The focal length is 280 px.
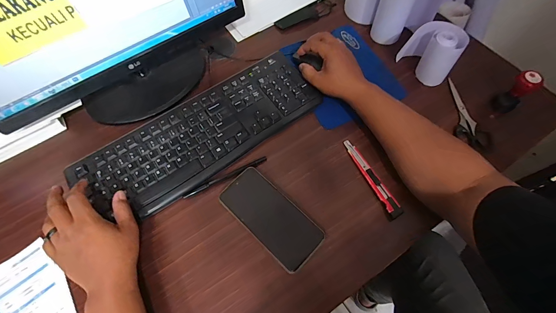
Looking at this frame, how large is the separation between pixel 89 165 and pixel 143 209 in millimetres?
128

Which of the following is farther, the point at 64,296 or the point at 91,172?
the point at 91,172

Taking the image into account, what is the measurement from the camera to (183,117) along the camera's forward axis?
1.630 feet

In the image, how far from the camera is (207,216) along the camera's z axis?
428 mm

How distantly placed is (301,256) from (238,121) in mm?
248

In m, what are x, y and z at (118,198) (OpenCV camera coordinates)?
(-0.235, 0.062, 0.406)

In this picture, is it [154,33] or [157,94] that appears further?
[157,94]

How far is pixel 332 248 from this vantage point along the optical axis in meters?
0.396

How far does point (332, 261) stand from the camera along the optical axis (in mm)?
391

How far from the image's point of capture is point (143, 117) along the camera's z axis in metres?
0.552

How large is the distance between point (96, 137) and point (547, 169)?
133.1 cm

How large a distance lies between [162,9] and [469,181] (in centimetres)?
51.4

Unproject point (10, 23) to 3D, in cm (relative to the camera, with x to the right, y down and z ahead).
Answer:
(-33.1, -16.5, 34.2)

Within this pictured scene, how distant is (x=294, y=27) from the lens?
2.041ft

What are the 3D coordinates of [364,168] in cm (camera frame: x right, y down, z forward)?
(14.2, 2.0, 45.5)

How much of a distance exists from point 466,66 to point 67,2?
718mm

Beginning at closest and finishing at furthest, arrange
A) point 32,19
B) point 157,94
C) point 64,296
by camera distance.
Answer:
point 32,19 → point 64,296 → point 157,94

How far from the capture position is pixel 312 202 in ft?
1.440

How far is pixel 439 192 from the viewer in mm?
393

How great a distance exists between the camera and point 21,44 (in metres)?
0.363

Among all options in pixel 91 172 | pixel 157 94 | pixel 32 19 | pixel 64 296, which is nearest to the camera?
pixel 32 19

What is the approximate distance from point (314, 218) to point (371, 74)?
329 mm
